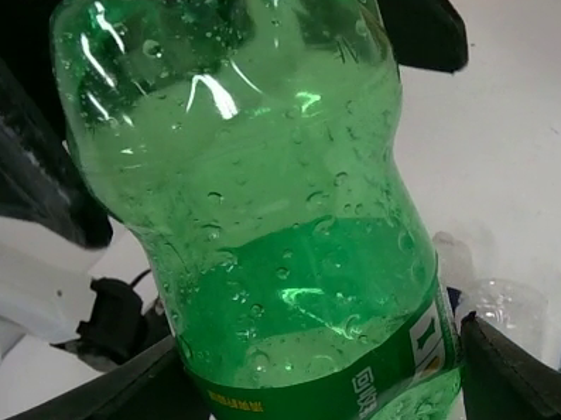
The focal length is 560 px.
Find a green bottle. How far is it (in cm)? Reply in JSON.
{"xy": [232, 91], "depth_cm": 8.2}
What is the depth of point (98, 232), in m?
0.106
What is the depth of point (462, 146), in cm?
54.5
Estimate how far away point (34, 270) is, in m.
0.512
